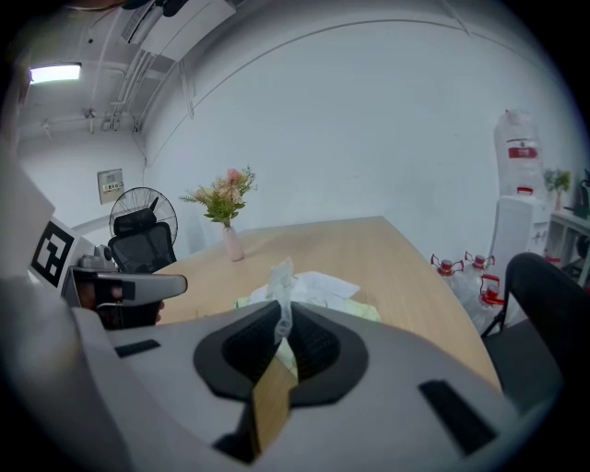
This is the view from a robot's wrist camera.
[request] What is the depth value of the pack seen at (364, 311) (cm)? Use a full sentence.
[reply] The distance between the camera and the pack seen at (364, 311) comes out to 13.1 centimetres.
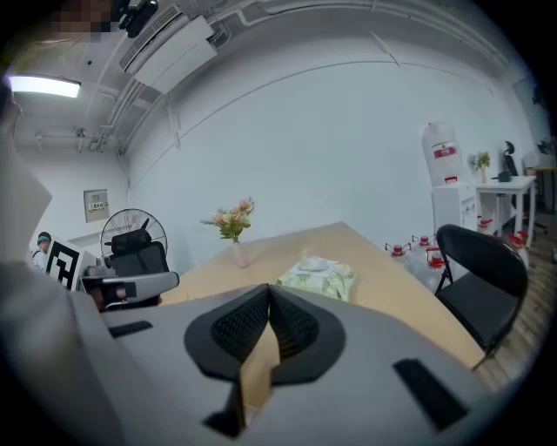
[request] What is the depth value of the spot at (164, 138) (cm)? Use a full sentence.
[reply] The distance between the camera and the spot at (164, 138) comes out to 126.4 centimetres.
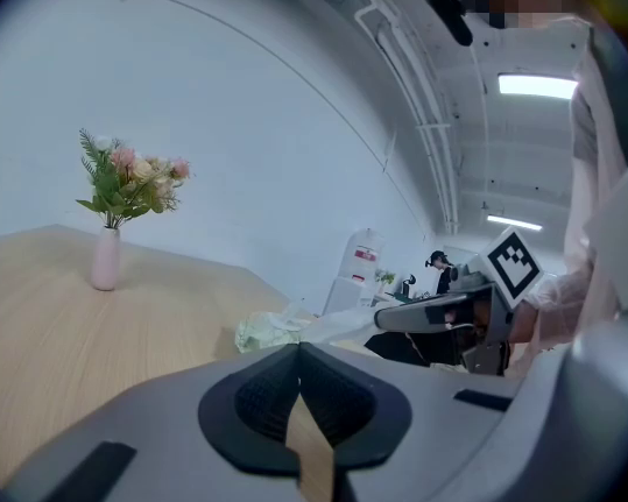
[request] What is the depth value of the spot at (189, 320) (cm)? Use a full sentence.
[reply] The distance between the camera and the spot at (189, 320) comes out to 26.8 centimetres.
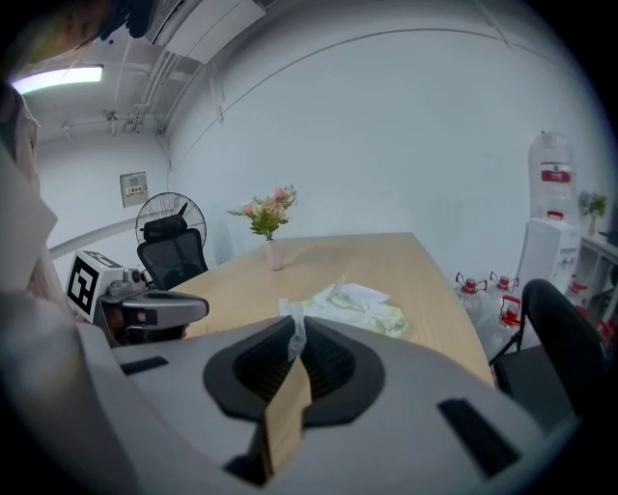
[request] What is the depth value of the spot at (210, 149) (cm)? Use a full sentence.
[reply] The distance between the camera and the spot at (210, 149) comes out to 125.1 centimetres.
